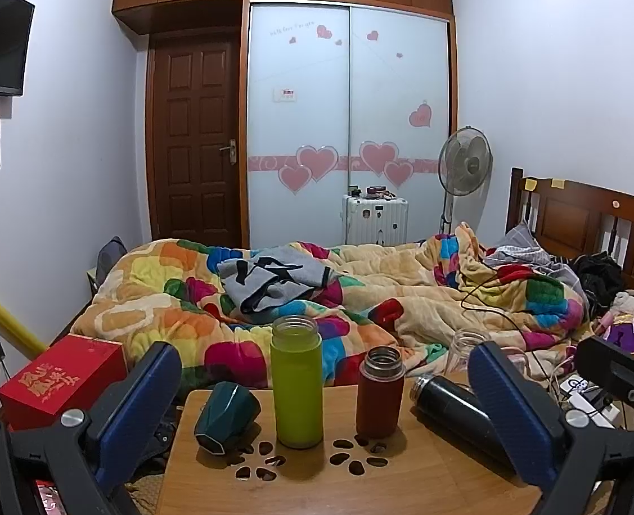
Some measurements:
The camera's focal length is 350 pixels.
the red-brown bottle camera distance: 0.41 meters
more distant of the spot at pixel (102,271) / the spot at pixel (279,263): the spot at pixel (102,271)
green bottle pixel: (296,381)
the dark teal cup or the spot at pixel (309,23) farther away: the spot at pixel (309,23)
